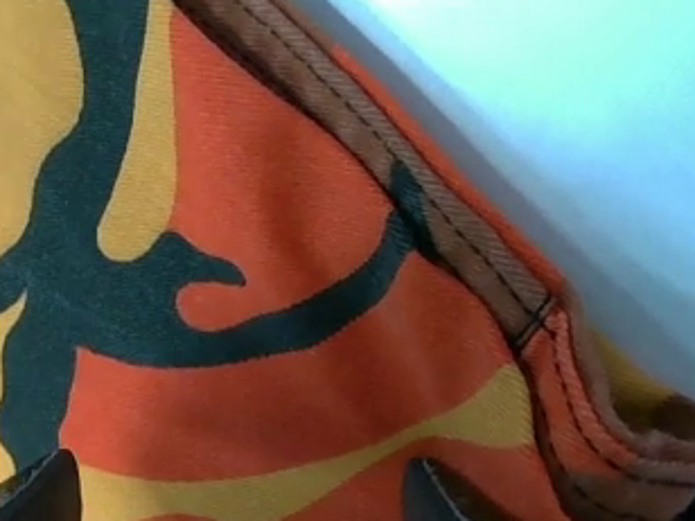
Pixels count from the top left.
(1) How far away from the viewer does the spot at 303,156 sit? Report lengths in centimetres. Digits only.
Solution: 12.6
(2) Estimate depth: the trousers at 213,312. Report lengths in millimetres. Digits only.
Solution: 136
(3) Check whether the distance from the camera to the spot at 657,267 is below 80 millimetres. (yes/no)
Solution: no
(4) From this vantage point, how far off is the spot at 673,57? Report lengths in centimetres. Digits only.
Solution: 11.0
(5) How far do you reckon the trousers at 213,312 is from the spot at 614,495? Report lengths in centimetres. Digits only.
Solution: 6.4
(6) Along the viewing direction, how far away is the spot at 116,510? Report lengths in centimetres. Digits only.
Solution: 15.3
